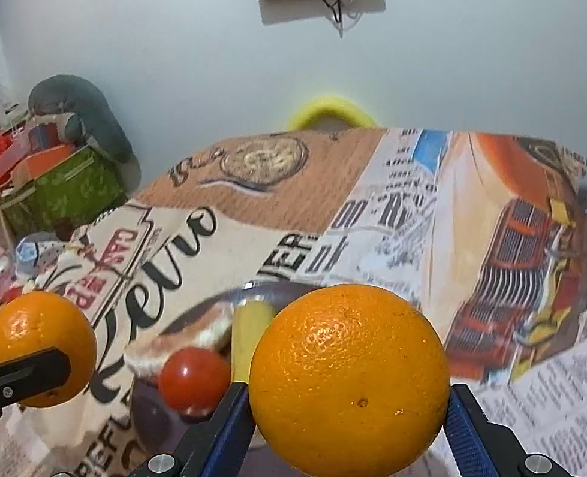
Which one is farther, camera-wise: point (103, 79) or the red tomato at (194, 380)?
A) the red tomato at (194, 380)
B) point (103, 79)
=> B
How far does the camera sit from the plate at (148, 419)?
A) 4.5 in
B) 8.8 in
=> B
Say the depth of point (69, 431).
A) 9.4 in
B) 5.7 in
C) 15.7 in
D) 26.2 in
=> A
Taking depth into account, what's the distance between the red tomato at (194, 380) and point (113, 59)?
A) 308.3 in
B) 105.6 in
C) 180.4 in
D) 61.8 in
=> D
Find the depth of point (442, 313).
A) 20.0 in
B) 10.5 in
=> B
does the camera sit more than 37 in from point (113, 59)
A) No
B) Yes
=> B
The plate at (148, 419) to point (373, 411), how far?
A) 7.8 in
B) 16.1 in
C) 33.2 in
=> A
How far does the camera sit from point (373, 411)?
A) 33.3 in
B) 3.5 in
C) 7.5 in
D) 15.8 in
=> B
